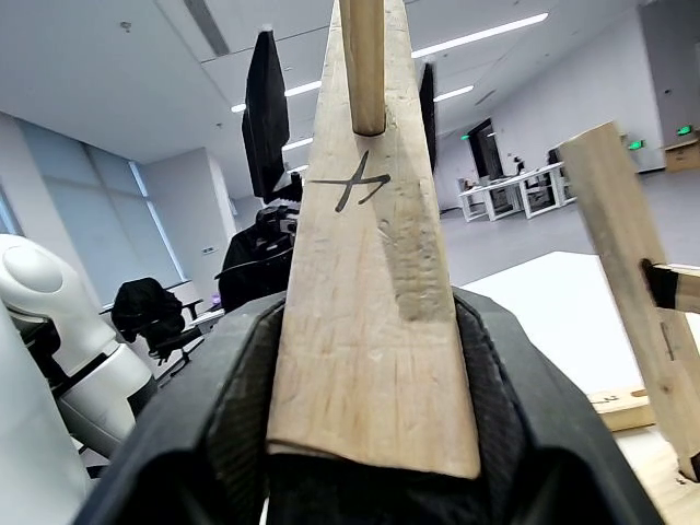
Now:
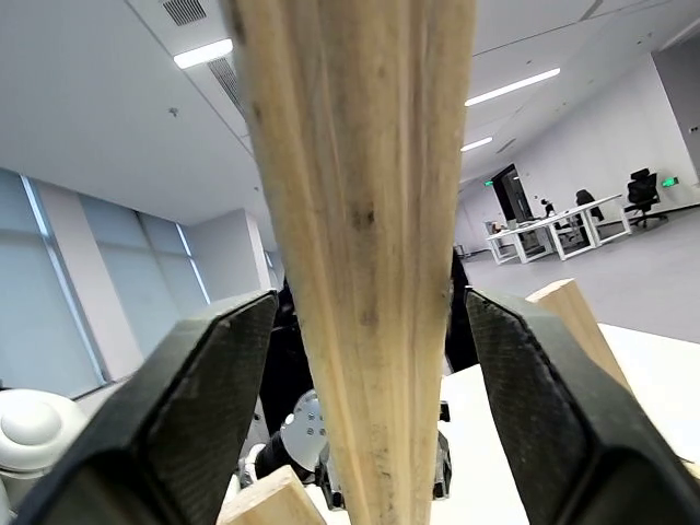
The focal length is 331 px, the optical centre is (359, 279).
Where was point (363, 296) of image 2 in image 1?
moved
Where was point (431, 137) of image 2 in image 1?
moved
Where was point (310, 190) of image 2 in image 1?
moved
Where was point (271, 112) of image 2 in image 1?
moved
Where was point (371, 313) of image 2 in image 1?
moved
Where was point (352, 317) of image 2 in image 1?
moved
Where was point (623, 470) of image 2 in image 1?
on the gripper
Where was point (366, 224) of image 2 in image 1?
moved
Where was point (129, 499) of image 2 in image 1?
on the gripper
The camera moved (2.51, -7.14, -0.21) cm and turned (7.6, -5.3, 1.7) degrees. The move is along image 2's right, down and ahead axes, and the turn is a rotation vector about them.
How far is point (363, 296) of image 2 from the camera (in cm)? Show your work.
In image 1: it moved, so can't triangulate
Depth by eye ≈ 8.0 cm
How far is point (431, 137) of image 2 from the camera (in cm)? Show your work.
In image 1: it moved, so can't triangulate
Depth by eye ≈ 6.5 cm
